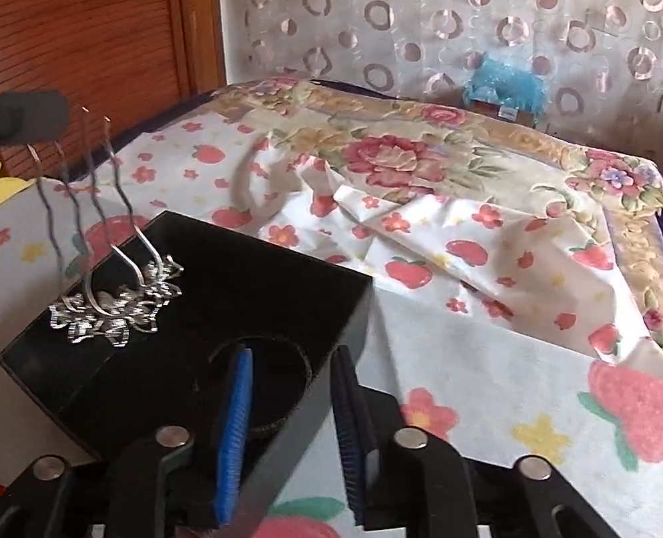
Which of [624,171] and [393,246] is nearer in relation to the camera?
[393,246]

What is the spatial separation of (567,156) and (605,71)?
2.793ft

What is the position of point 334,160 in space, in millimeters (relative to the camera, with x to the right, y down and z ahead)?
(10, -259, 964)

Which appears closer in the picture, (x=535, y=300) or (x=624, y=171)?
(x=535, y=300)

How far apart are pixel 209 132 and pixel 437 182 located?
0.580 metres

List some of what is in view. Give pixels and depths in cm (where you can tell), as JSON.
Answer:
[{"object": "silver hair comb", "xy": [117, 302]}, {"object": "bangle", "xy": [287, 409]}, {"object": "black box", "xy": [80, 376], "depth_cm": 18.6}]

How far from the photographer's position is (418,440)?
0.078 m

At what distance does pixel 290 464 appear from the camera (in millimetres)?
155

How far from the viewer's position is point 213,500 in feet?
0.205

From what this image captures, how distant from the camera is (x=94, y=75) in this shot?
856mm

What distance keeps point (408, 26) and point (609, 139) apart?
1.080 m

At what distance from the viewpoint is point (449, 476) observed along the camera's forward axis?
68 mm

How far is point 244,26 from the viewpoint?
6.305 ft

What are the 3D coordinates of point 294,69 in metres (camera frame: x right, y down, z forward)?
(-0.177, -1.059, 1.997)

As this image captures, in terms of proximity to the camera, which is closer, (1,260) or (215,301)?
(215,301)

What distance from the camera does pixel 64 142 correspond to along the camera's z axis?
2.758 feet

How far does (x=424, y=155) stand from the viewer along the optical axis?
1.012 meters

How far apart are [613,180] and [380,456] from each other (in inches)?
47.15
